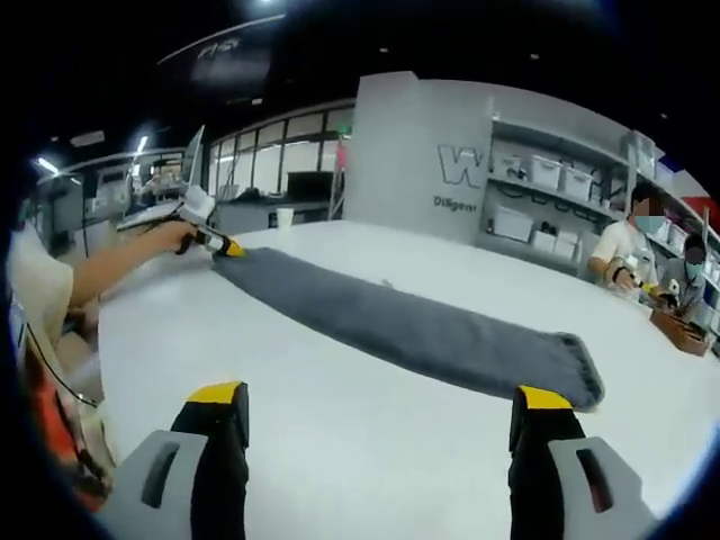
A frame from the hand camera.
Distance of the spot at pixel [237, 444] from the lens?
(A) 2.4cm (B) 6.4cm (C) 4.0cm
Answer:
B
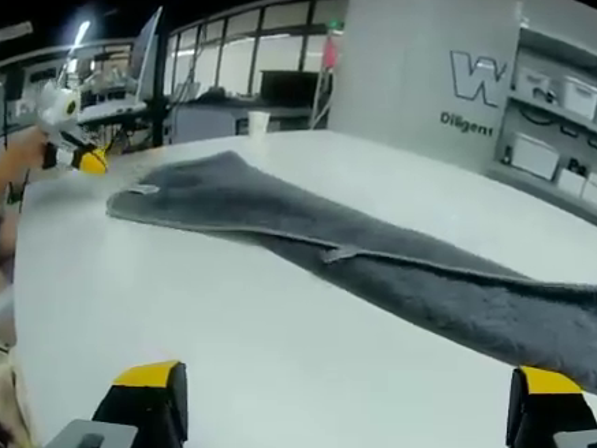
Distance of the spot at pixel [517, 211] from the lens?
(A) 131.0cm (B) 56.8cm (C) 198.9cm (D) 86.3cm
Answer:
B
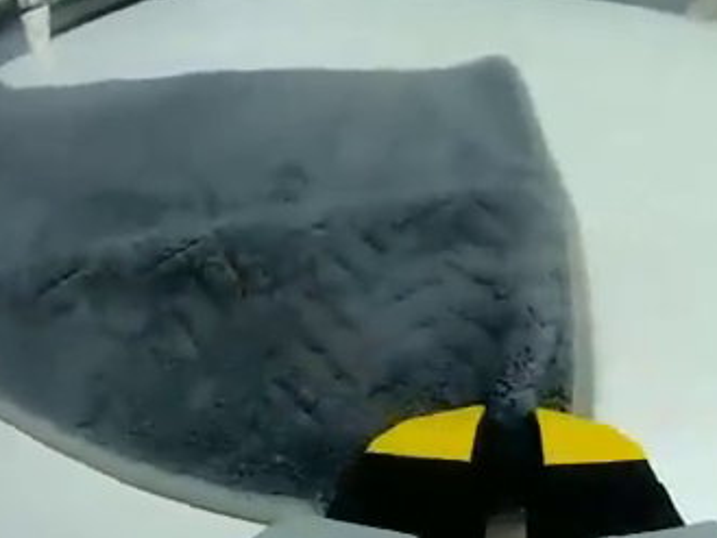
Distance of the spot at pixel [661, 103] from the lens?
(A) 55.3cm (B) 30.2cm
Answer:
B
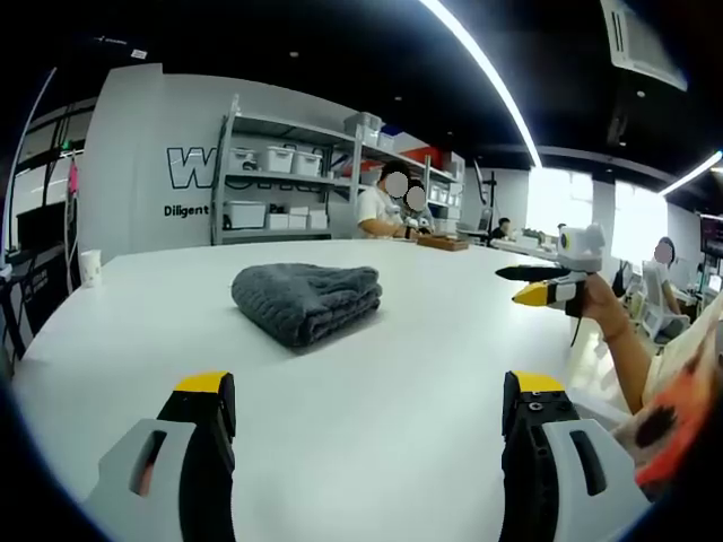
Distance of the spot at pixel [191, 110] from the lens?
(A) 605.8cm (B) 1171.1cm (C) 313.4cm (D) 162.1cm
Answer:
D
